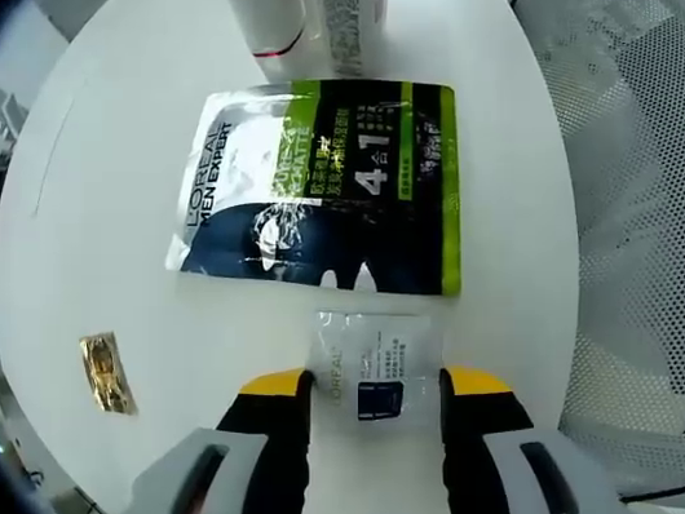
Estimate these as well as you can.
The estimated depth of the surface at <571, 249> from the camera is 11.9 cm.
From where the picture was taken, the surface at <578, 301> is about 11.6 cm away.
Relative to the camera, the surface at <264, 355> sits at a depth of 13.1 cm.
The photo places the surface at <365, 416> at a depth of 12.3 cm.
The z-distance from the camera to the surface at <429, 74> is 13.8 cm.
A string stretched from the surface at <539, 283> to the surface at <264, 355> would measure 15.2 cm.
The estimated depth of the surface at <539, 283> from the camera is 12.0 cm.
